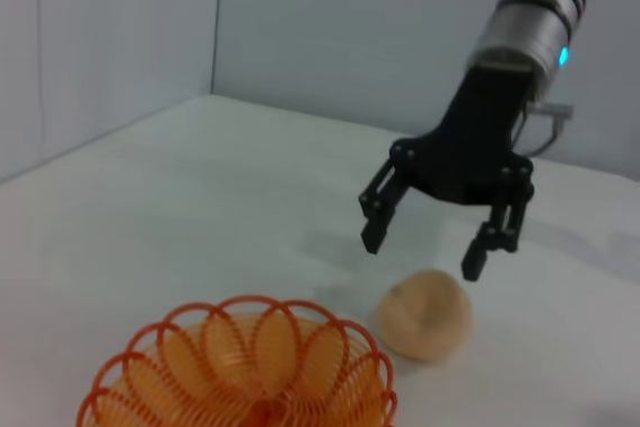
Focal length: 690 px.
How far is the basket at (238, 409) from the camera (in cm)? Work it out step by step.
Actual size ≈ 17.9 cm
Edge pixels: (84, 399), (397, 399)
Apparent size = 397 − 84 = 313 px
Distance from the camera = focal length × actual size / apparent size = 690 × 17.9 / 313 = 39.5 cm
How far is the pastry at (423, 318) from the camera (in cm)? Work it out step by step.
Actual size ≈ 6.2 cm
Edge pixels: (391, 351), (459, 284)
Apparent size = √((459 − 391)² + (351 − 284)²) = 95 px
Distance from the camera = focal length × actual size / apparent size = 690 × 6.2 / 95 = 45.0 cm
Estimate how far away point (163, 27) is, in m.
0.809
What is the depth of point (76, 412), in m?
0.368
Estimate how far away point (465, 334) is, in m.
0.449
